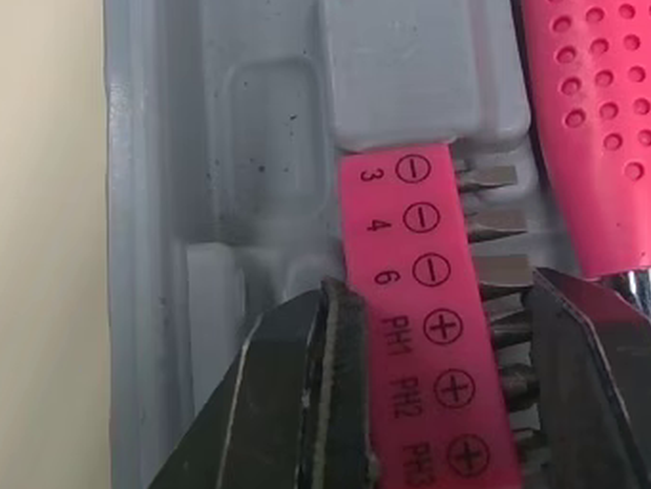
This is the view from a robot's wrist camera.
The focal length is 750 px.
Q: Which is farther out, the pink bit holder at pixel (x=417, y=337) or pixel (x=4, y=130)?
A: pixel (x=4, y=130)
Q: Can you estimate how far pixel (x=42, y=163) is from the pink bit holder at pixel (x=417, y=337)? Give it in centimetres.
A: approx. 7.6 centimetres
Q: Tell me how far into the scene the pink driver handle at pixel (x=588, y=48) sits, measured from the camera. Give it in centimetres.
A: approx. 10.0 centimetres
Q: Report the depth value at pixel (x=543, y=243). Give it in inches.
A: approx. 4.2 inches
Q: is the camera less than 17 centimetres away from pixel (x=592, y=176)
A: yes
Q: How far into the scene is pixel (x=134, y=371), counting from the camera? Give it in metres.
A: approx. 0.104 metres
